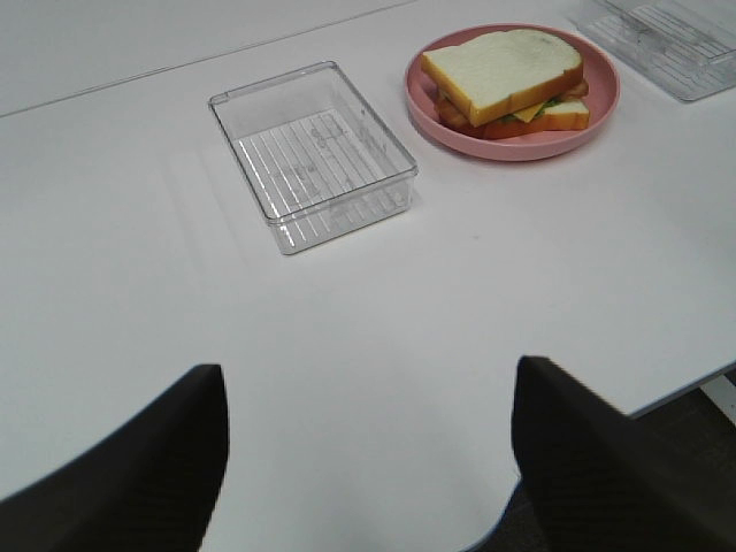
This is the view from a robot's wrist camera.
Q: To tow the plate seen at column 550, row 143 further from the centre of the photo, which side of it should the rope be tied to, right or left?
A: right
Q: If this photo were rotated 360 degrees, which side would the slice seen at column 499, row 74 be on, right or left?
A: right
